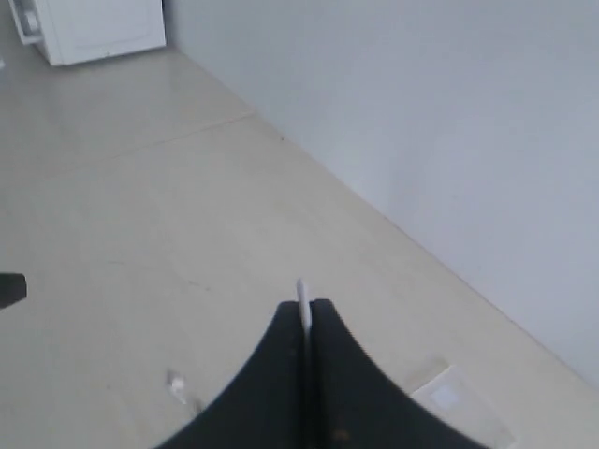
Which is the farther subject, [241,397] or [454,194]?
[454,194]

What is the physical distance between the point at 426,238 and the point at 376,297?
5.82 inches

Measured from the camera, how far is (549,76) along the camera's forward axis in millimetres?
519

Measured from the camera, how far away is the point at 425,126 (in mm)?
687

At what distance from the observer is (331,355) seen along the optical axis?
0.088m

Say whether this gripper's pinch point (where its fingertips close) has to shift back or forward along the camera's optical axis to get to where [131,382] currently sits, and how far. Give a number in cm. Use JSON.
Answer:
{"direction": "forward", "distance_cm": 46.0}

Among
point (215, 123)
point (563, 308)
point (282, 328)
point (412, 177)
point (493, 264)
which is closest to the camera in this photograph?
point (282, 328)

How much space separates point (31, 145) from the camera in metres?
0.912

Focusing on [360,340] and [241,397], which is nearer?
[241,397]

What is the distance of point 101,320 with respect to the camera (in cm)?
64.0

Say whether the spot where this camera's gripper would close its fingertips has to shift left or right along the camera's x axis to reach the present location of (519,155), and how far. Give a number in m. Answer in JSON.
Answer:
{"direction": "right", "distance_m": 0.277}

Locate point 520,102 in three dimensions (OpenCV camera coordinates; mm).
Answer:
(266, -124, 556)

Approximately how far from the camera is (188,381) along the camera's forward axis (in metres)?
0.586

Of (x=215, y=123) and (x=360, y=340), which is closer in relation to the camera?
(x=360, y=340)

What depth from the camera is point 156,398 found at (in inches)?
22.33

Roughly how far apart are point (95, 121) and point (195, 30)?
0.356 m

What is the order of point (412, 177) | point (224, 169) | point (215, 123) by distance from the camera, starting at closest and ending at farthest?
point (412, 177) < point (224, 169) < point (215, 123)

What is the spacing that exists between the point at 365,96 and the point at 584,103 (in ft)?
1.104

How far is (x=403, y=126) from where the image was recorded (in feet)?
2.367

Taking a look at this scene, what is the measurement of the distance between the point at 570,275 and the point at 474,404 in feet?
0.671

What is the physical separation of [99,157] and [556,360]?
84.6cm

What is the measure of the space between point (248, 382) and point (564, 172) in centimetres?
57.0

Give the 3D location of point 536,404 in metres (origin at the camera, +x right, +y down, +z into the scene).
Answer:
(0.309, 0.258, 0.604)

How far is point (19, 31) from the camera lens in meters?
1.151

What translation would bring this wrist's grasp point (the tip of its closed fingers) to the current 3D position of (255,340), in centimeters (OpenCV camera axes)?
(-5.9, 15.1, 51.5)

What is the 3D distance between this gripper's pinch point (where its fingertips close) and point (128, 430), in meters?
0.515

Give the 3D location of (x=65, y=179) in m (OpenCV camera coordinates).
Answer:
(-0.423, -0.049, 0.848)
